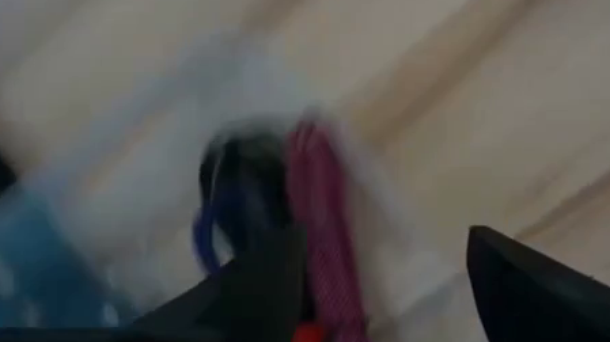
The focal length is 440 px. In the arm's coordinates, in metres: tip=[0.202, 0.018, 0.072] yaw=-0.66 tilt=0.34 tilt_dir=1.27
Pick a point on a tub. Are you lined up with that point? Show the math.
Tub: pixel (67, 238)
Going straight down, the gripper lands at: (401, 209)
Error right in the picture ≈ -0.169 m
Error up in the picture ≈ -0.016 m
Picture right, in the arm's axes = (cos(yaw), sin(yaw)) = (cos(-0.66), sin(-0.66)) = (0.790, -0.613)
Picture up, in the arm's axes = (-sin(yaw), cos(yaw)) = (0.613, 0.790)
Move = error right * picture right + error up * picture up = -0.169 * (0.790, -0.613) + (-0.016) * (0.613, 0.790) = (-0.143, 0.091) m
Target = tip + move = (0.202, 0.018) + (-0.143, 0.091) = (0.059, 0.109) m
Length of the move = sqrt((-0.143)^2 + 0.091^2) = 0.169 m
Lined up (within 0.02 m)? 0.169 >= 0.02, so no
